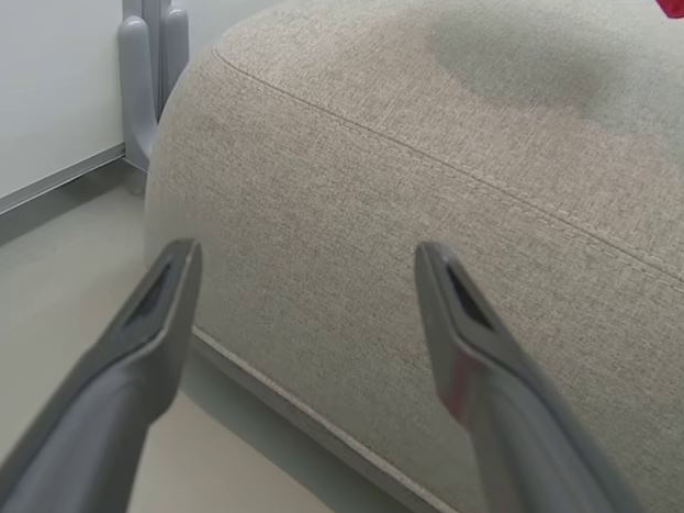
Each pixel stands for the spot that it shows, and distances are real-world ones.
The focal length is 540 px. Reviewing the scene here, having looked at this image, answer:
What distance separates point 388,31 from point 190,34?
413mm

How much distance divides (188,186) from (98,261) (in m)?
0.308

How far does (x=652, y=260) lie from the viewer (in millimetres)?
266

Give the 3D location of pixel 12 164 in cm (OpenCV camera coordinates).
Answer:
(-34.5, -9.7, 52.6)

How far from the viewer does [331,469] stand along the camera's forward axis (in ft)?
1.610

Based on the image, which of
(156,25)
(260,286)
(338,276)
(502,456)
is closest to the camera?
(502,456)

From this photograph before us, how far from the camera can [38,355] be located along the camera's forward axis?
498 mm

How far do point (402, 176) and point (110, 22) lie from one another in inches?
17.06

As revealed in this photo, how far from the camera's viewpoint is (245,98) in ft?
1.072

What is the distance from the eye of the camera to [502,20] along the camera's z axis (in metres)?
0.386

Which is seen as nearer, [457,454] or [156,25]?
[457,454]

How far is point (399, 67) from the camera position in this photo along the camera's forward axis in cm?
32.4

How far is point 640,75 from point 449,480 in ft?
0.941

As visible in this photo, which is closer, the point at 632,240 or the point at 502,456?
the point at 502,456

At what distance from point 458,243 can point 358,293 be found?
2.59 inches

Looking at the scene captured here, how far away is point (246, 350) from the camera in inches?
15.83

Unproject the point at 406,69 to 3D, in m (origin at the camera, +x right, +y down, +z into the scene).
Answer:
(0.039, -0.113, 0.323)

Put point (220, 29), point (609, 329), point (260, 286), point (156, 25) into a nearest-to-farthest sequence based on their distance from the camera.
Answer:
point (609, 329) → point (260, 286) → point (156, 25) → point (220, 29)

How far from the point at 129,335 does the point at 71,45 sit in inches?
21.73

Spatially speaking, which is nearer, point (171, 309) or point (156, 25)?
point (171, 309)

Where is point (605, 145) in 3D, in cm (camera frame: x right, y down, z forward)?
(14.1, -6.0, 29.6)

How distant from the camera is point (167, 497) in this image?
43.8cm

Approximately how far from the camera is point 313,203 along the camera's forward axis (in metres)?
0.311
